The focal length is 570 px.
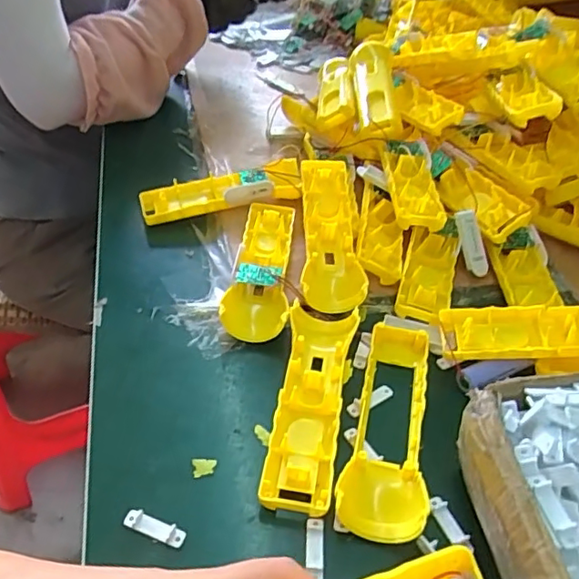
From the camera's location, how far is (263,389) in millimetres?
410

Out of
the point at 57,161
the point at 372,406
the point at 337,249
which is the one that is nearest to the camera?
the point at 372,406

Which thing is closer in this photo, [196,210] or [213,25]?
[196,210]

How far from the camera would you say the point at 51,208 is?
76.1 cm

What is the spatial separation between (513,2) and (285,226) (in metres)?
0.68

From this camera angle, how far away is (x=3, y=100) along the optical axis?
2.183 ft

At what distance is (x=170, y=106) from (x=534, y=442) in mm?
640

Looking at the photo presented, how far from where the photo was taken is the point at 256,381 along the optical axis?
0.41 metres

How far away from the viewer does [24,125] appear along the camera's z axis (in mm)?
701

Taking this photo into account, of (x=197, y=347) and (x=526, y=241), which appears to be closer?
(x=197, y=347)

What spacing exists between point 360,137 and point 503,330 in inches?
10.21

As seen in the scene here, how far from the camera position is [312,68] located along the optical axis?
33.66 inches

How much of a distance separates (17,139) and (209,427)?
52.7cm

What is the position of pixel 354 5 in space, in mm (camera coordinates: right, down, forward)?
(106, -463, 931)

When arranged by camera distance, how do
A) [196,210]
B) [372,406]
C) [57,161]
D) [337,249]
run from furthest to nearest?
[57,161] > [196,210] > [337,249] > [372,406]

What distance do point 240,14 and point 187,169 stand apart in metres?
0.32

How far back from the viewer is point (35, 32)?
594mm

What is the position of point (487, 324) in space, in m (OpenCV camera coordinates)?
(0.151, 0.027, 0.429)

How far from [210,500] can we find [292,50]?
742 millimetres

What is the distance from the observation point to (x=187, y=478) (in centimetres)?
35.5

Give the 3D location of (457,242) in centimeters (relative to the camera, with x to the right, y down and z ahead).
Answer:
(14.9, -4.2, 50.2)

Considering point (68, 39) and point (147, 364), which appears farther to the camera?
point (68, 39)

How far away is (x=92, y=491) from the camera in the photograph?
1.137 feet
